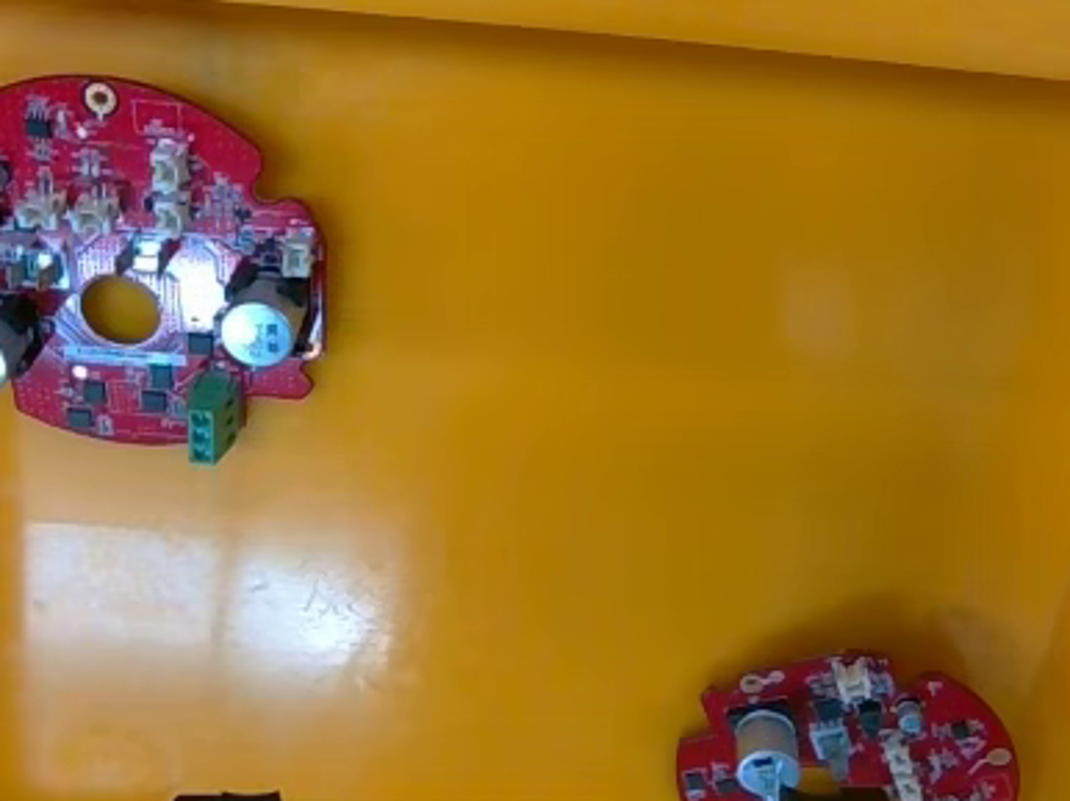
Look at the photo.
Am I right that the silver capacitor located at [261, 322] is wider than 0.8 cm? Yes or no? Yes.
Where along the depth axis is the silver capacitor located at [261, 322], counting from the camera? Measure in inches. 8.9 in.
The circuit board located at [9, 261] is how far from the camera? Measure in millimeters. 236 mm.
